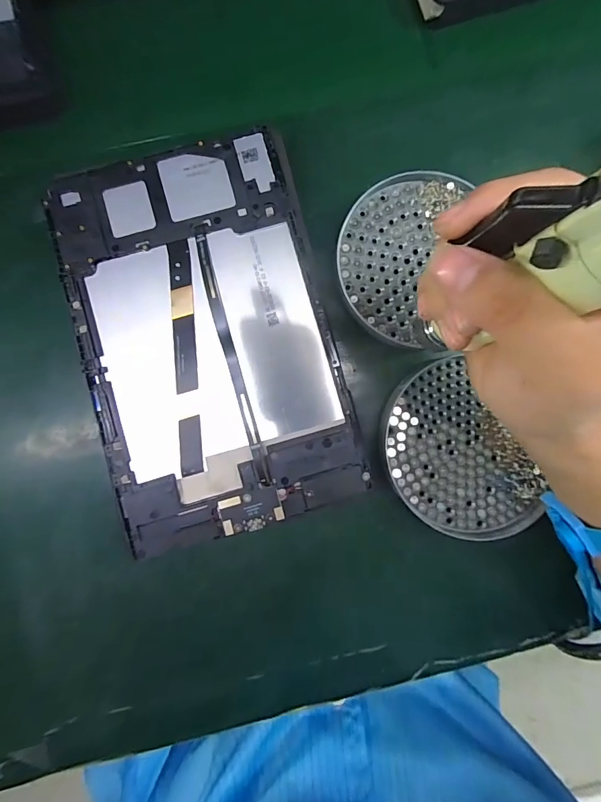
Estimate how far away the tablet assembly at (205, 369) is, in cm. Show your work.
Opposite edges: (158, 152), (254, 530)
Actual size ~ 24.1 cm
Size in the image = sqrt((254 - 158)**2 + (530 - 152)**2) = 390 px
Focal length ~ 410 px
Depth = focal length * actual size / size in the image = 410 * 24.1 / 390 = 25.3 cm
